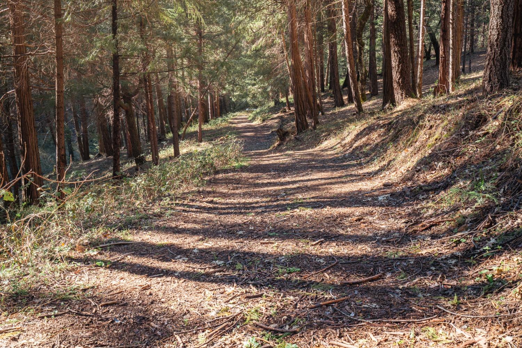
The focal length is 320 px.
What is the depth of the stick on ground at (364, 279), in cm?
288.9
